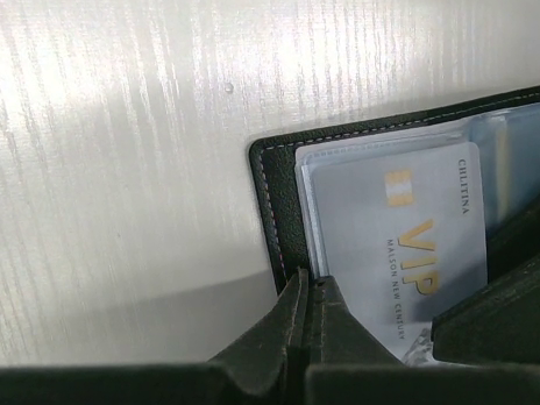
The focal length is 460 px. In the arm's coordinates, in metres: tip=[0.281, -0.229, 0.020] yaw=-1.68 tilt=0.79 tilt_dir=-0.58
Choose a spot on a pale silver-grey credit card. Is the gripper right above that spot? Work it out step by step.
Pale silver-grey credit card: pixel (398, 235)
Where the gripper would land: (310, 280)
Error right in the image: about 0.025 m
Error up in the image: about 0.016 m
Image right, in the arm's axes = (cos(yaw), sin(yaw)) = (cos(-1.68), sin(-1.68)) = (-0.109, -0.994)
Image up, in the arm's axes = (-sin(yaw), cos(yaw)) = (0.994, -0.109)
Move = error right * image right + error up * image up = 0.025 * (-0.109, -0.994) + 0.016 * (0.994, -0.109) = (0.013, -0.027) m
Goal = tip + move = (0.281, -0.229) + (0.013, -0.027) = (0.294, -0.256) m
Distance to move = sqrt(0.013^2 + (-0.027)^2) = 0.030 m
Lined up (within 0.02 m)? 0.030 >= 0.02, so no
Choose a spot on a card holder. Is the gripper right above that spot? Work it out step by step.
Card holder: pixel (274, 153)
Where the gripper would land: (310, 280)
Error right in the image: about -0.013 m
Error up in the image: about 0.043 m
Image right, in the arm's axes = (cos(yaw), sin(yaw)) = (cos(-1.68), sin(-1.68)) = (-0.109, -0.994)
Image up, in the arm's axes = (-sin(yaw), cos(yaw)) = (0.994, -0.109)
Move = error right * image right + error up * image up = -0.013 * (-0.109, -0.994) + 0.043 * (0.994, -0.109) = (0.044, 0.008) m
Goal = tip + move = (0.281, -0.229) + (0.044, 0.008) = (0.325, -0.221) m
Distance to move = sqrt(0.044^2 + 0.008^2) = 0.045 m
Lined up (within 0.02 m)? 0.045 >= 0.02, so no
